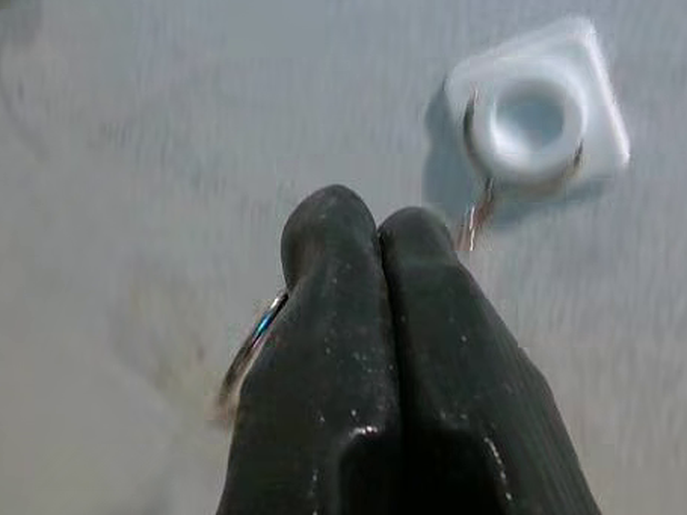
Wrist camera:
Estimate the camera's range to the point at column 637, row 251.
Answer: 15.7 cm
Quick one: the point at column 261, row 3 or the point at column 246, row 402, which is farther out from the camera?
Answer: The point at column 261, row 3
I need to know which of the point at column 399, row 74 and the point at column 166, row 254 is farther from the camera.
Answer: The point at column 166, row 254
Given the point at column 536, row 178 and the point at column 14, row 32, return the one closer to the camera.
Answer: The point at column 536, row 178
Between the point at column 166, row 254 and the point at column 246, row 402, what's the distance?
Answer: 17.7 cm
